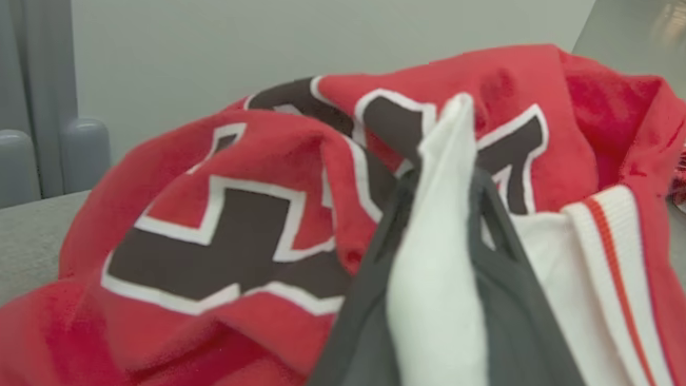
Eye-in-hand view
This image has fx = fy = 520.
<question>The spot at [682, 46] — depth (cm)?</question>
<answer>233.2 centimetres</answer>
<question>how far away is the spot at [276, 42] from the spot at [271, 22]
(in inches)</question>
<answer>1.1 inches</answer>
